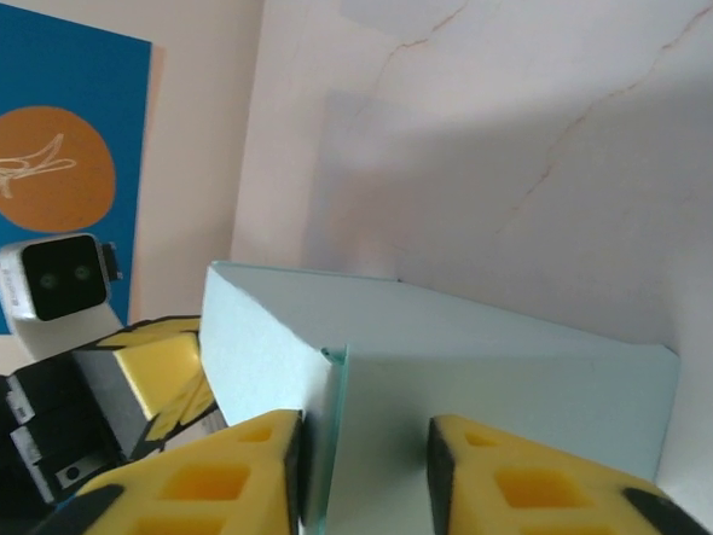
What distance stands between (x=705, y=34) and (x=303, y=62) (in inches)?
14.75

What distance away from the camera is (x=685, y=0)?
5.17 inches

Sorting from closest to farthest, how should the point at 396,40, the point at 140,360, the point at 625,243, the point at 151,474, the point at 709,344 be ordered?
the point at 151,474 → the point at 709,344 → the point at 625,243 → the point at 140,360 → the point at 396,40

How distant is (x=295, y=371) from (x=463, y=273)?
12.6 centimetres

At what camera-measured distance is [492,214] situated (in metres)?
0.198

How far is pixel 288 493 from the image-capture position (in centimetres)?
7.2

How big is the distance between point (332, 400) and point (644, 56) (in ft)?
0.455

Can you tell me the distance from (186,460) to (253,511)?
18mm

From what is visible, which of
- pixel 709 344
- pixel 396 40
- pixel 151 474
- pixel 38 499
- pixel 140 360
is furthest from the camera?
pixel 38 499

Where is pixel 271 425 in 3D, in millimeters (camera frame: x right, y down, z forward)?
(-15, 28, 84)

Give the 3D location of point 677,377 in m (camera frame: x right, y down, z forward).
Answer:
(0.087, 0.030, 0.126)

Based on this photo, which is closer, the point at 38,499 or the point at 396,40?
the point at 396,40

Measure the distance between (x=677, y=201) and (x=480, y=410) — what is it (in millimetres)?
84

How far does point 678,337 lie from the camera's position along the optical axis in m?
0.127

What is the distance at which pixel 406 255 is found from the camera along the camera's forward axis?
257 millimetres

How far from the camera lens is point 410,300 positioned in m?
0.183

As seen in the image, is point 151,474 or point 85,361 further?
point 85,361

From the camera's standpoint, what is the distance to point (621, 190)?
0.145 meters

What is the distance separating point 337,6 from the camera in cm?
37.7

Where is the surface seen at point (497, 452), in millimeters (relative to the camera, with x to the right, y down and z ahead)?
(22, 29, 73)

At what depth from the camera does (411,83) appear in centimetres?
26.5

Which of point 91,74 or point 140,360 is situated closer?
point 140,360

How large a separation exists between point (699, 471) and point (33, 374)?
0.876 ft
